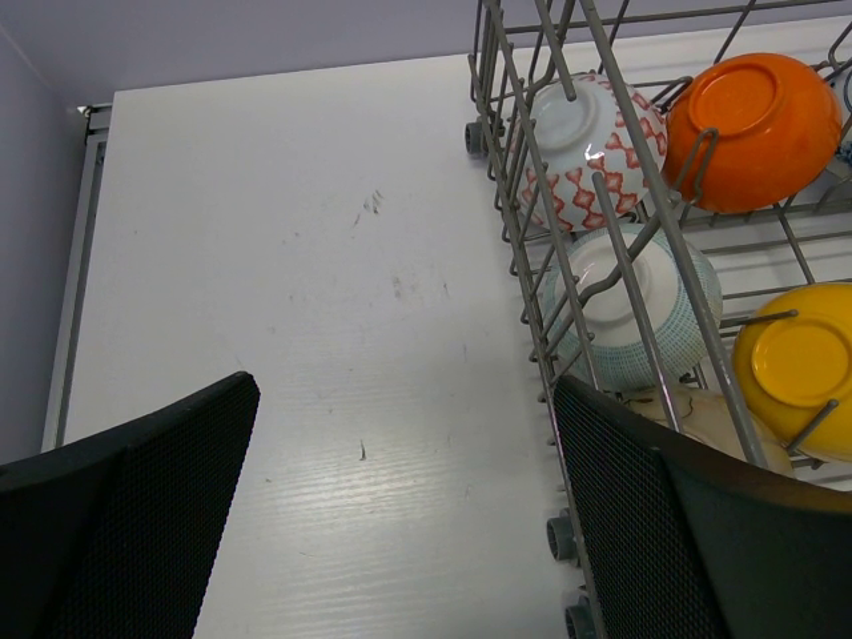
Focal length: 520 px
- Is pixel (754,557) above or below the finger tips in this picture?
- below
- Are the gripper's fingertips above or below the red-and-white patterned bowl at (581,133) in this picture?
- below
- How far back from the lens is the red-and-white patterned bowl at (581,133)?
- 331 millimetres
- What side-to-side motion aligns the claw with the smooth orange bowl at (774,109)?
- 226 millimetres right
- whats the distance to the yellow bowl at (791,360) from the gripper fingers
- 257 millimetres
